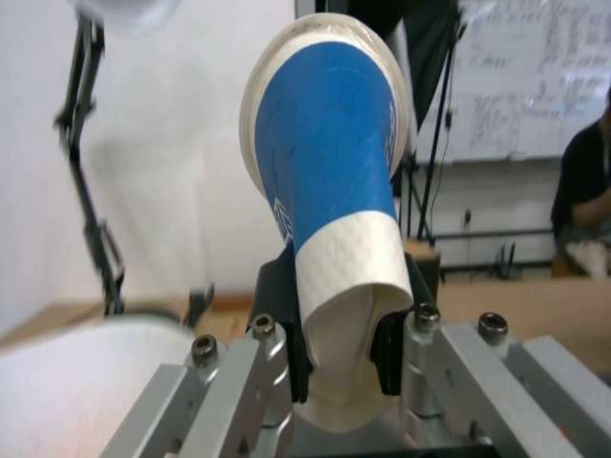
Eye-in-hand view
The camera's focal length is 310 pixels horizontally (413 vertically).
Q1. how far the spot at (522, 58) from the spot at (475, 216)
I need it in centimetres. A rough figure will do.
A1. 89

Q2. From this vantage point, how far off is the spot at (151, 142) (centimetres)? A rough figure will do.
A2. 56

Q3. What depth would a depth sensor at the camera report for the spot at (475, 216) (centimetres)? A rough figure will do.
A3. 247

